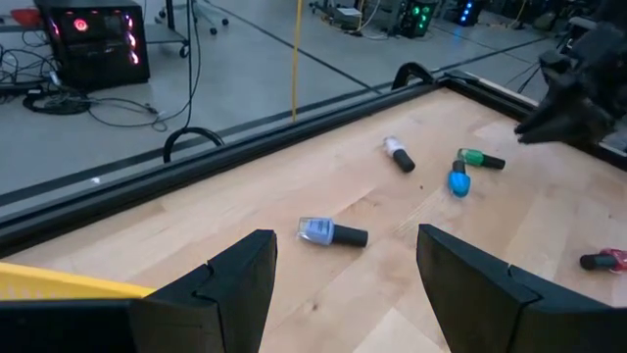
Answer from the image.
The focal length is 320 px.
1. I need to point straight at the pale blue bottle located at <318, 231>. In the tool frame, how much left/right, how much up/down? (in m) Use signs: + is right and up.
-0.008, -0.083
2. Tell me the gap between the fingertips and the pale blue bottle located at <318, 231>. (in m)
0.173
